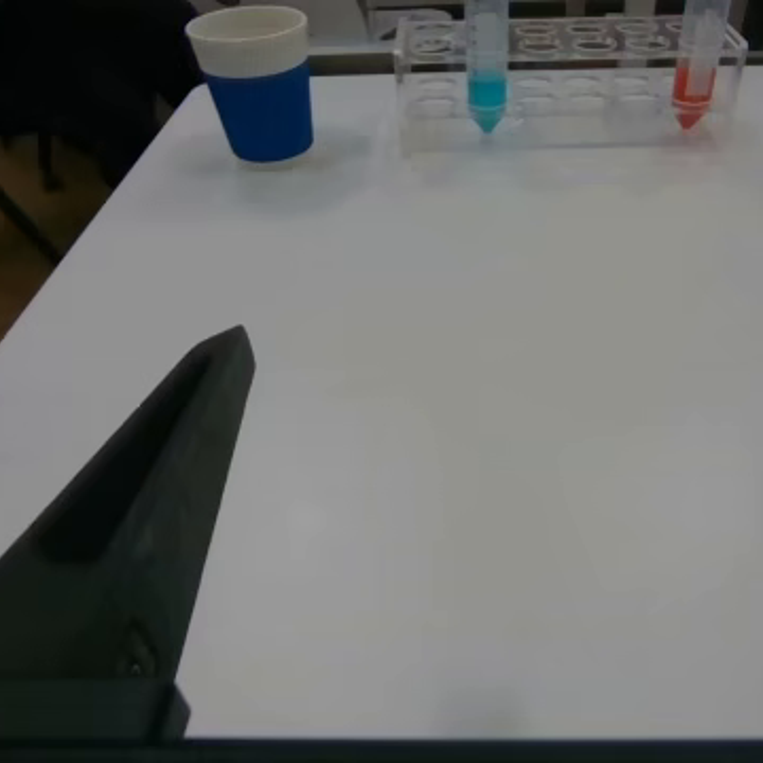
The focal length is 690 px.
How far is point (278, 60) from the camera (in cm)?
43.4
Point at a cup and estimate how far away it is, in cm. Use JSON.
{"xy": [251, 41], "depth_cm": 41.8}
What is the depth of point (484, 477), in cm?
28.3
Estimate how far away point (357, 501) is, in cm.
27.6
